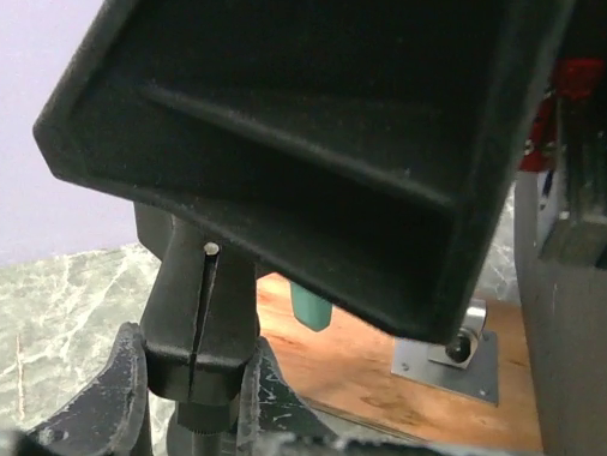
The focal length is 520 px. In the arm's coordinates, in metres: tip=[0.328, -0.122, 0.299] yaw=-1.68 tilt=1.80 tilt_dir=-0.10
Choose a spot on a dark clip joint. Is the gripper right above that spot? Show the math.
Dark clip joint: at (200, 339)
Spot straight below the gripper: (209, 342)
Offset right in the picture: about -0.001 m
Offset up in the picture: about -0.024 m
Picture right, in the arm's axes = (cos(yaw), sin(yaw)) = (cos(-1.68), sin(-1.68)) = (-0.109, -0.994)
Picture up, in the arm's axes = (-sin(yaw), cos(yaw)) = (0.994, -0.109)
Move = offset right * picture right + offset up * picture up = -0.001 * (-0.109, -0.994) + (-0.024) * (0.994, -0.109) = (-0.024, 0.004) m
New position = tip + move = (0.328, -0.122) + (-0.024, 0.004) = (0.304, -0.118) m
Distance to move = sqrt((-0.024)^2 + 0.004^2) = 0.024 m
Lined up (within 0.02 m)? 0.024 >= 0.02, so no
